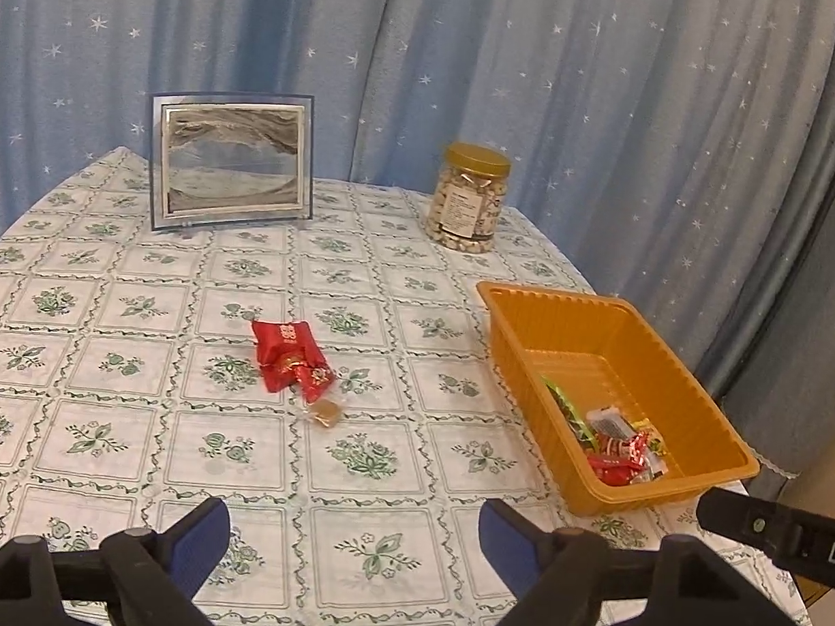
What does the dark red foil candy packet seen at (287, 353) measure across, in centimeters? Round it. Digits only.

6

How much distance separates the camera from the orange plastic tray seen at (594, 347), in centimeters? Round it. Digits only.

55

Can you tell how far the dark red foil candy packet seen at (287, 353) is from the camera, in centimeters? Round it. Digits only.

43

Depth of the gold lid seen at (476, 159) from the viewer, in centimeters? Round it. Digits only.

63

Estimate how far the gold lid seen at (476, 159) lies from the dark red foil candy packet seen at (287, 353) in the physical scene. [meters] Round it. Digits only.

0.41

